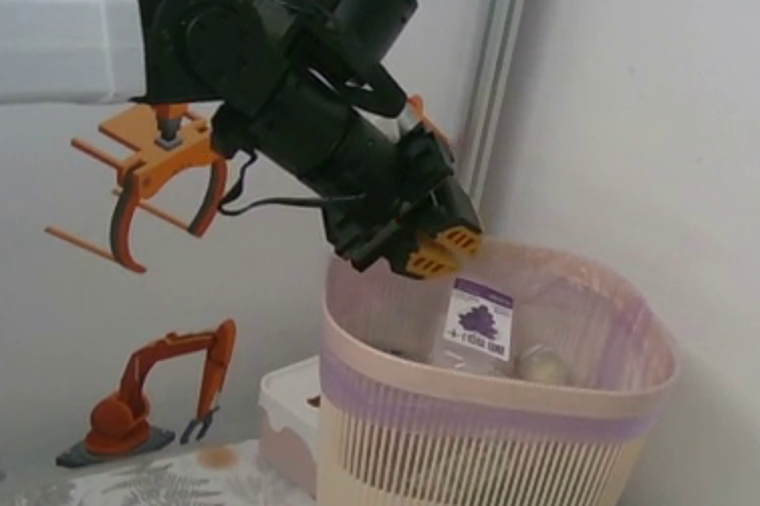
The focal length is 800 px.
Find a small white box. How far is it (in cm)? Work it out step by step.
Location: (291, 390)
Endpoints: (290, 367), (290, 480)
Size in the image = 480 − 367 = 113 px
Physical size ≈ 11.7 cm
Depth = focal length × physical size ÷ size in the image = 800 × 11.7 ÷ 113 = 82.8 cm
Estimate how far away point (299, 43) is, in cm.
42.0
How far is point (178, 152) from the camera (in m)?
0.76
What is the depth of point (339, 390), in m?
0.51
